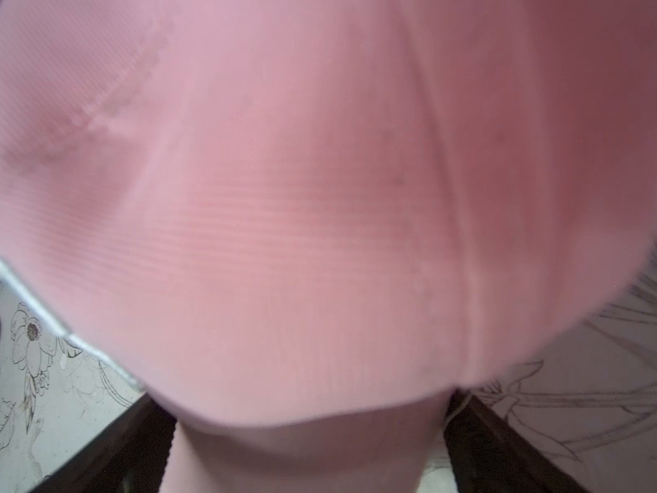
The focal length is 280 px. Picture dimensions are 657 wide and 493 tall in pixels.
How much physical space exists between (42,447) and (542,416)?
351mm

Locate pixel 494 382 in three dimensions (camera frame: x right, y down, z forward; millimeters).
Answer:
(61, 47, 109)

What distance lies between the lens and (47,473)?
0.21 meters

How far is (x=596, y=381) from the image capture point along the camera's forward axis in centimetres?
10.0

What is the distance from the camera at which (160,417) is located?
0.08 meters

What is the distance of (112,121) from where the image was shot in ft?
0.16

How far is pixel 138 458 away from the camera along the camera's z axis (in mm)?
74

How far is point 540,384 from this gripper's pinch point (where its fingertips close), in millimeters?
82

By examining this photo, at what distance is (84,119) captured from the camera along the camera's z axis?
0.05 m

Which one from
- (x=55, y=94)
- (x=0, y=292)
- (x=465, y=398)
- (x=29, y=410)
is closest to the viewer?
(x=55, y=94)

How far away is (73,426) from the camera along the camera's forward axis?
203mm

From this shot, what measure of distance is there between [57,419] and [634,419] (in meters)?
0.35

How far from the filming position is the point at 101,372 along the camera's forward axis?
0.647 feet

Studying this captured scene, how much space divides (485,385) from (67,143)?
140mm

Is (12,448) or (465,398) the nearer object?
(465,398)

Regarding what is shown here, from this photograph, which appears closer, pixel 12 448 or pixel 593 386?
pixel 593 386

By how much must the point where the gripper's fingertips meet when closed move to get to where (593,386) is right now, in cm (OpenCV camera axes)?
(9.4, -0.6, 0.4)

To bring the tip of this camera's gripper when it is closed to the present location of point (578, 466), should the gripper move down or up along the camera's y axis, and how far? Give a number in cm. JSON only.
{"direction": "down", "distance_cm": 1.8}

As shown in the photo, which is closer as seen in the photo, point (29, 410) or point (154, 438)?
point (154, 438)

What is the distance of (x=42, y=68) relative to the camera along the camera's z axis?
0.153 feet

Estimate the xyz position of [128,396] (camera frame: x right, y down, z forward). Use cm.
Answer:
(-14.0, 9.8, 18.3)

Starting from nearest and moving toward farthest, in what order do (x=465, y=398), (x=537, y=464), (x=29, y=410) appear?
(x=537, y=464) → (x=465, y=398) → (x=29, y=410)

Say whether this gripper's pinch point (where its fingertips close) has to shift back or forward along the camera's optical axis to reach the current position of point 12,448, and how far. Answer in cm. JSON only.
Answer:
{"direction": "forward", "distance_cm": 13.8}

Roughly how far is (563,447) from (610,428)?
0.048ft

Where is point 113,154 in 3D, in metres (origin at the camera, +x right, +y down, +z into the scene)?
(-0.041, -0.016, 0.049)

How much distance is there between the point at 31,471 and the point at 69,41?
0.34 m
